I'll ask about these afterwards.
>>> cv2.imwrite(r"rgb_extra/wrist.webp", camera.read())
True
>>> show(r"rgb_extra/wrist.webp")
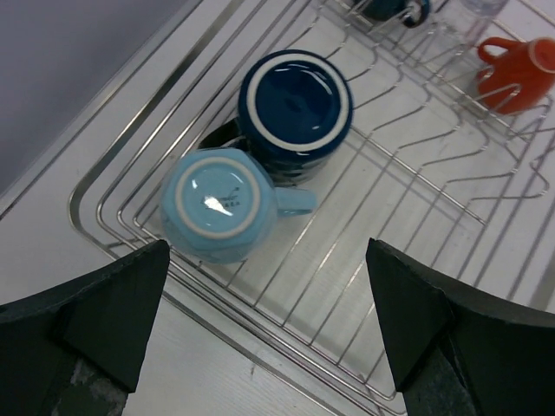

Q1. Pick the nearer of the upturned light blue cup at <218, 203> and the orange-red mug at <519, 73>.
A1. The upturned light blue cup

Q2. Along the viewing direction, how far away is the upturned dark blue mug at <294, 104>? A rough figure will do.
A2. Approx. 23 cm

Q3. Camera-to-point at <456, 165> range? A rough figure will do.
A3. Approx. 37 cm

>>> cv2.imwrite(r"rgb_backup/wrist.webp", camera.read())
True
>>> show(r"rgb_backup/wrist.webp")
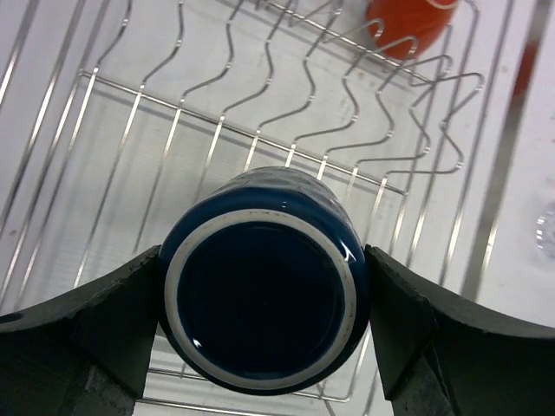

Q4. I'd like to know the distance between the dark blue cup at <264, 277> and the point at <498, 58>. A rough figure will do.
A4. Approx. 40 cm

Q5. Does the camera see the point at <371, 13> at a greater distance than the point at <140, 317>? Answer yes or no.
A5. Yes

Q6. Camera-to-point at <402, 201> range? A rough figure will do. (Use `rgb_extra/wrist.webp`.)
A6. Approx. 35 cm

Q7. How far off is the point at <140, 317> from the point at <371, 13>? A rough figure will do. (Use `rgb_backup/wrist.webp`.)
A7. Approx. 29 cm

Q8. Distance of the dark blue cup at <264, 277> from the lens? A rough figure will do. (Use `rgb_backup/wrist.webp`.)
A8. Approx. 12 cm

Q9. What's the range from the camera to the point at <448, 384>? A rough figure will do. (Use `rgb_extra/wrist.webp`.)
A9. Approx. 8 cm

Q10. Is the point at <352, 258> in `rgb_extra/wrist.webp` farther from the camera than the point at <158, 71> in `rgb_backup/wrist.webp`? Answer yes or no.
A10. Yes

